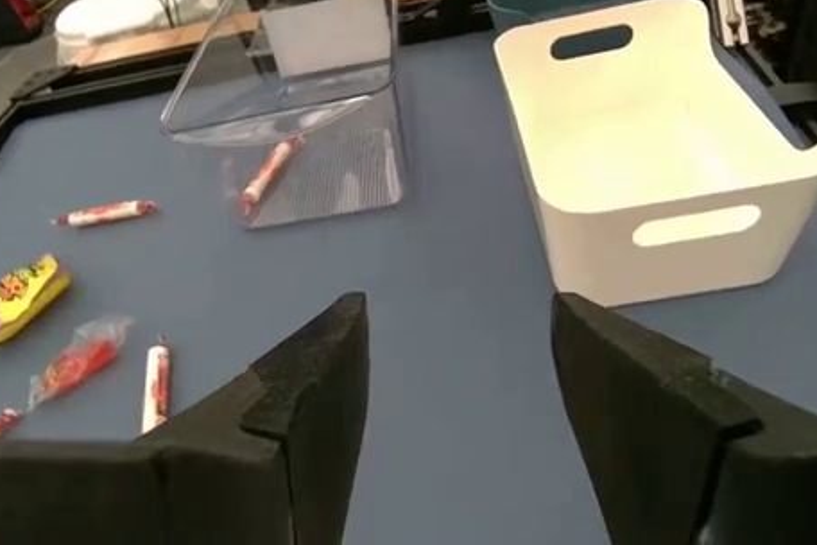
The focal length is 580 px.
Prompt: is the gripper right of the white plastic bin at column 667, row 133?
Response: no

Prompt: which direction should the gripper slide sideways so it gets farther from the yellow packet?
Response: right

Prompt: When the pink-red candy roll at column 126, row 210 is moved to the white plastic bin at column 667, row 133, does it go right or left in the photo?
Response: right

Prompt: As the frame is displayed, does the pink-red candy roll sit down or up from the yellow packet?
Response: up

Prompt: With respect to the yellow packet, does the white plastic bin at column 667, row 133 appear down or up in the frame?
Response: up

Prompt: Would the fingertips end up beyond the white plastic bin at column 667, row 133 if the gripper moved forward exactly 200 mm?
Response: no

